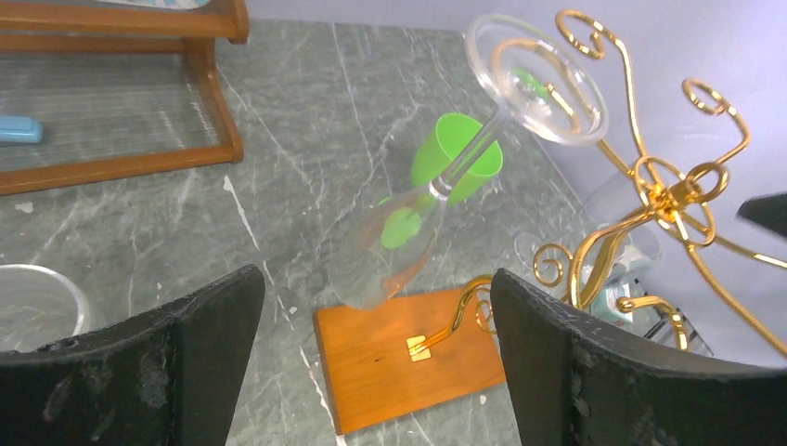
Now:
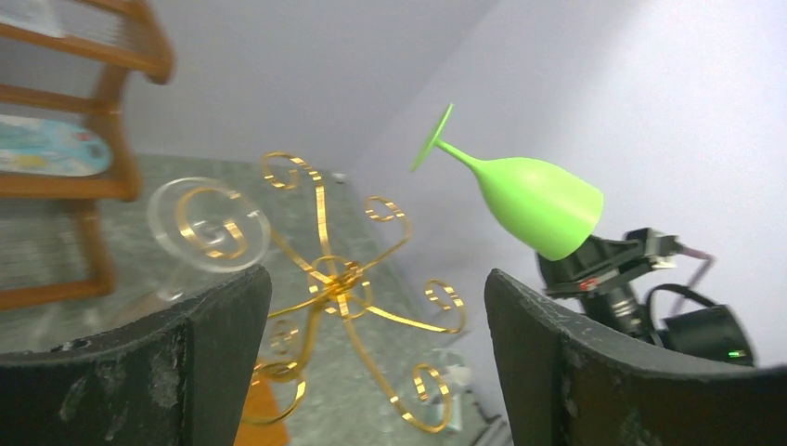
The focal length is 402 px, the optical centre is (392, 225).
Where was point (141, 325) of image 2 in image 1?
on the gripper
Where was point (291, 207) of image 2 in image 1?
[419, 72]
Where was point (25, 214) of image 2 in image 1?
[156, 82]
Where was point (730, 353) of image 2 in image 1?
out of view
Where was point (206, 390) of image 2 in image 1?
on the gripper
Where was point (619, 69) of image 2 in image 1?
out of view
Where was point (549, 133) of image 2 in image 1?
out of view
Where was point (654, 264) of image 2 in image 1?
out of view
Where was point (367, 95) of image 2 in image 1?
out of view
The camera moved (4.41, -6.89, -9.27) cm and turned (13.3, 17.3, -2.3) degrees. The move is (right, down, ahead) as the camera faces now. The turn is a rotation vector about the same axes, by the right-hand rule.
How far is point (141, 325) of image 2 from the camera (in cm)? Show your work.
In image 1: it moves with the camera, so can't triangulate
Estimated depth: about 9.0 cm
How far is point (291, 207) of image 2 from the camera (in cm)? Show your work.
In image 1: (419, 72)
Lens distortion: small
With the camera's turn undone = (419, 72) rotated by (-13.3, -17.3, 2.3) degrees = (301, 169)
Parallax in y = 169 - 207 = -38 px
Pixels from centre = 169 - 225 = -56 px
Depth = (focal length * move down - pixels from centre * move ahead) / parallax = (402 * (-6.89) - (-56) * (-9.27)) / (-38) = (-2769.78 - 519.12) / (-38) = -3288.9 / (-38) = 86.5 cm
